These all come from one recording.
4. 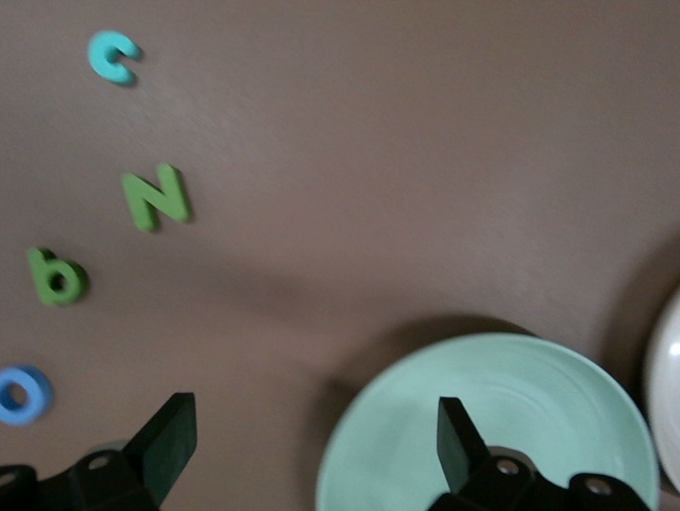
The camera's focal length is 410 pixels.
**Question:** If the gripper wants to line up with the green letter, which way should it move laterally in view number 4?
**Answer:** Left.

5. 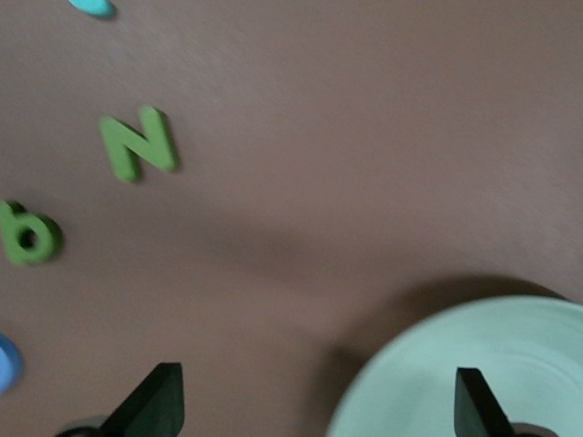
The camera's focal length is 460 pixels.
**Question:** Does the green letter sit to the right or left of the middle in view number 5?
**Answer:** Left.

